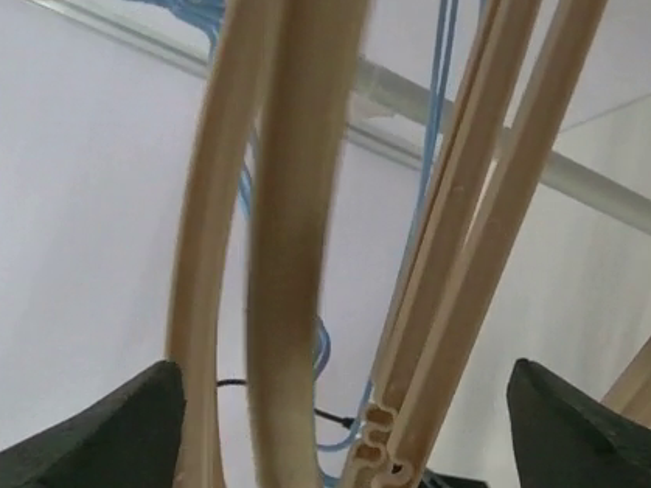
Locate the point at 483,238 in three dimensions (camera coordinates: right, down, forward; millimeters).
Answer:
(50, -2, 211)

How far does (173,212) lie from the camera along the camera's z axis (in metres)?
1.019

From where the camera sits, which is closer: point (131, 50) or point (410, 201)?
point (131, 50)

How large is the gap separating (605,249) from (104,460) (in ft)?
2.292

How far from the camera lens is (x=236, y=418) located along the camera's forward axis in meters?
1.030

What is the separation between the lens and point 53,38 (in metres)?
0.994

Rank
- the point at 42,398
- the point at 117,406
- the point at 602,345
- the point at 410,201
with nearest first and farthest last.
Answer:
1. the point at 117,406
2. the point at 602,345
3. the point at 42,398
4. the point at 410,201

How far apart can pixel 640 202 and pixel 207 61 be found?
28.31 inches

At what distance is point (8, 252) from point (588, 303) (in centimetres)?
76.5

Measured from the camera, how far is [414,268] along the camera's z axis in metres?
0.245

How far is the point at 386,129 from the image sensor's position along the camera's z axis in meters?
1.080

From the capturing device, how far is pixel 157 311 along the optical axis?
100.0 cm

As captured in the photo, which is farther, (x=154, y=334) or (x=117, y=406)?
(x=154, y=334)

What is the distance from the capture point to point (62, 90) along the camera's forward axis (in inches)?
39.06

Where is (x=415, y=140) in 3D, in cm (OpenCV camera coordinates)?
(14.7, -16.6, 109.7)

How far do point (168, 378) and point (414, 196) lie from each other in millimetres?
1026

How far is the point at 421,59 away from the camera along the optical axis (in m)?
0.827
